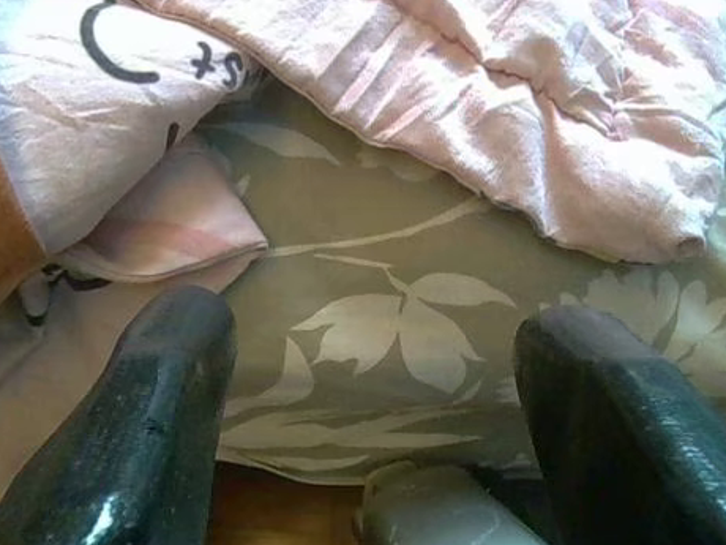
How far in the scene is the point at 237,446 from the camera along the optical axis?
1.174ft

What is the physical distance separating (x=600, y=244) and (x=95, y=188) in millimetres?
183

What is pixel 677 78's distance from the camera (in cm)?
25.9

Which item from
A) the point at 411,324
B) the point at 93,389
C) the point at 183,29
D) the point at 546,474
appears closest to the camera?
the point at 93,389

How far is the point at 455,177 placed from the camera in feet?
0.82

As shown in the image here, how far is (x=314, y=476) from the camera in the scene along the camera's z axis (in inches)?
15.91

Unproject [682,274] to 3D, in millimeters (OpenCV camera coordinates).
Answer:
(129, 1, 262)

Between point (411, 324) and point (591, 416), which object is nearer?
point (591, 416)

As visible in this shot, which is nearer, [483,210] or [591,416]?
[591,416]

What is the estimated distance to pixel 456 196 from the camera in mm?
257

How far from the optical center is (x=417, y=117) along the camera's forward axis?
0.25 meters

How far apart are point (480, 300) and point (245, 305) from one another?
9.9 centimetres

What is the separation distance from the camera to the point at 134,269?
242 millimetres

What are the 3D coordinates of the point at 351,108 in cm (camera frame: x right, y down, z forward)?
(-0.5, -6.3, 24.5)

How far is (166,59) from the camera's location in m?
0.22

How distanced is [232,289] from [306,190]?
52 millimetres

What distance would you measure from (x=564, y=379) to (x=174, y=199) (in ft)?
0.63

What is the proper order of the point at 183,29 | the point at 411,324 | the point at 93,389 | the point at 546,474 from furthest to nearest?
the point at 411,324, the point at 183,29, the point at 546,474, the point at 93,389

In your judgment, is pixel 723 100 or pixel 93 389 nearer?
pixel 93 389

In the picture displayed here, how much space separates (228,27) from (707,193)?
189 mm

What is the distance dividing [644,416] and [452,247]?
197 mm

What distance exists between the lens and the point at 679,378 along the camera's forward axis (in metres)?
0.07

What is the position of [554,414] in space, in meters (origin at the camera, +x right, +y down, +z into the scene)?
(0.026, 0.020, 0.088)
